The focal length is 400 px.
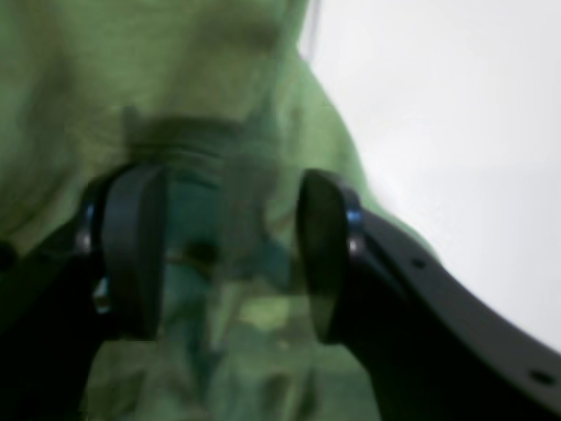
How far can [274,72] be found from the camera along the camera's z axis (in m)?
0.11

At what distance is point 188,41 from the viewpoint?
0.10m

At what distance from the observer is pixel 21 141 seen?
10.3cm

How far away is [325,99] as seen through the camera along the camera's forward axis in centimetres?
12.1

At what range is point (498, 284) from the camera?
0.503 ft

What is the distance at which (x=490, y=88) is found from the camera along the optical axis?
129 mm

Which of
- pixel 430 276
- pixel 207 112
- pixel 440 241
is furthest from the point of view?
pixel 440 241

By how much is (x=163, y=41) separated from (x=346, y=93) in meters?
0.05

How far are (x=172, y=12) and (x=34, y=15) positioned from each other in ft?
0.12

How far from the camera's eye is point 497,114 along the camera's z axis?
0.433 feet

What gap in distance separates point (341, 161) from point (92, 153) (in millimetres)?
71

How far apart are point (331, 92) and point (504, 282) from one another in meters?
0.09

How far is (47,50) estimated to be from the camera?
9.9 cm

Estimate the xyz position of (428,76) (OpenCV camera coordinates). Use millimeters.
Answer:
(42, -39, 125)

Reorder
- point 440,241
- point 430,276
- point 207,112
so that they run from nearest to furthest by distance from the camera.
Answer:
point 430,276 < point 207,112 < point 440,241

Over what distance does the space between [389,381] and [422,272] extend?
0.02 m

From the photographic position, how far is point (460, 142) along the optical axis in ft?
0.44

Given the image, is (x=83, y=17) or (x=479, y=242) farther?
(x=479, y=242)

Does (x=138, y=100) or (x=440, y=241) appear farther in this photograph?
(x=440, y=241)

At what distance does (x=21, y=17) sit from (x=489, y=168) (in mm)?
143

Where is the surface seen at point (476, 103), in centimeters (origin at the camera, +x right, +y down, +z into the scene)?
(5.8, -3.2, 13.0)

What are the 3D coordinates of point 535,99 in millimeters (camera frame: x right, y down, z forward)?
(75, -33, 132)
